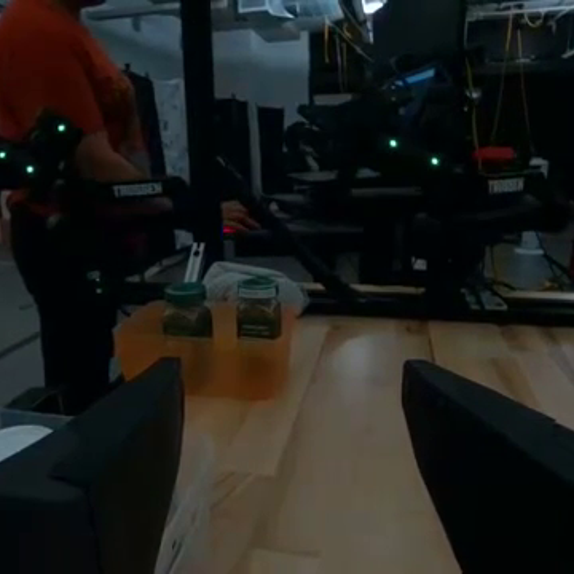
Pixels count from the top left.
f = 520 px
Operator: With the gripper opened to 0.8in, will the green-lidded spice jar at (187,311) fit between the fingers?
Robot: no
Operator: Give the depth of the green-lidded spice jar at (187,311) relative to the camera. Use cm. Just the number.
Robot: 54.8
